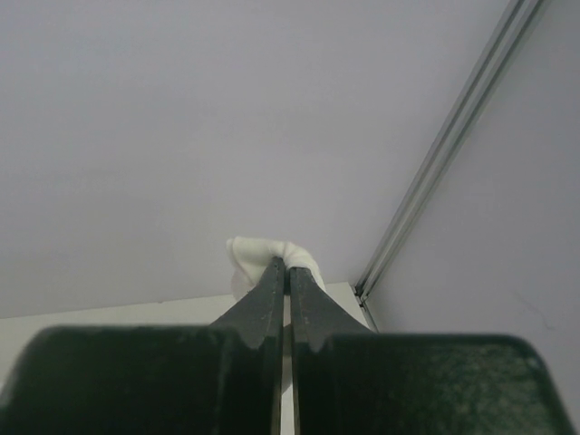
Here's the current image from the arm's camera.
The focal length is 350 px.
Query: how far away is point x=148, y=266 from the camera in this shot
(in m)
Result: approximately 0.594 meters
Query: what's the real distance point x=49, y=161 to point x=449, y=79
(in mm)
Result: approximately 538 millimeters
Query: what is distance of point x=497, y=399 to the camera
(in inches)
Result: approximately 1.2 inches
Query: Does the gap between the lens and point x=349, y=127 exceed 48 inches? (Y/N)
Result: N
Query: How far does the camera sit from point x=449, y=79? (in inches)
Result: approximately 19.7 inches
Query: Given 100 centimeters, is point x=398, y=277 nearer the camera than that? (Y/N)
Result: Y
